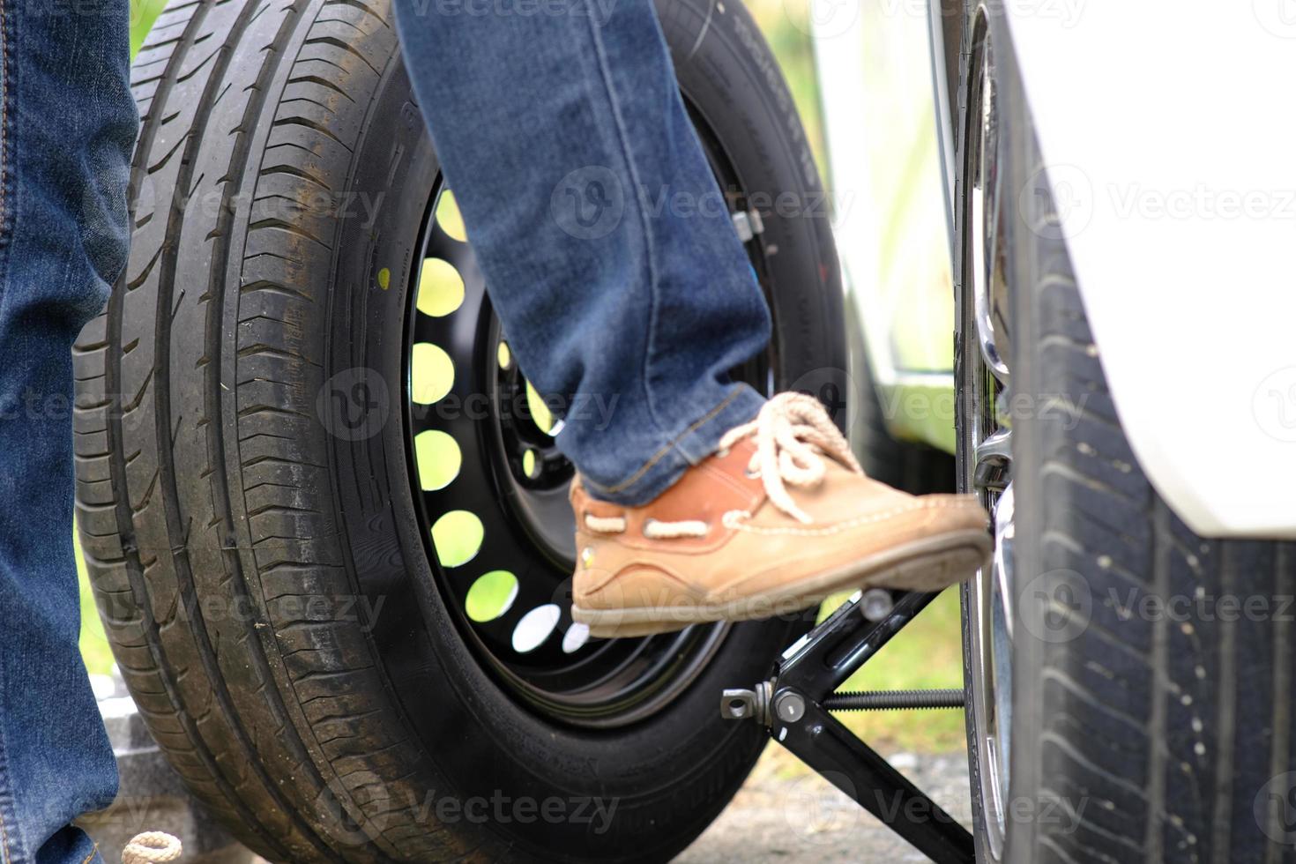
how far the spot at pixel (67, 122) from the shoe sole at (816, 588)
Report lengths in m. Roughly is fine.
It comes to 0.6 m.
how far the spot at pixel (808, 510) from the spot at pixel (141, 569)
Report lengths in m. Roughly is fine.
It comes to 0.7 m.
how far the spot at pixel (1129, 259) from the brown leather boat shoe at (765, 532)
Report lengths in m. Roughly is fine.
It comes to 0.3 m.
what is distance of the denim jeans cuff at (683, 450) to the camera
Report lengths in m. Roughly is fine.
It's roughly 1.3 m from the lens.
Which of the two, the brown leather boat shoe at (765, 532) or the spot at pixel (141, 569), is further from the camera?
The spot at pixel (141, 569).
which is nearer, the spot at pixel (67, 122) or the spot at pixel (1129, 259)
The spot at pixel (1129, 259) sits closer.
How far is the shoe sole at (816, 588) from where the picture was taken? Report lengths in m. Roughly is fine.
1.2 m from the camera.
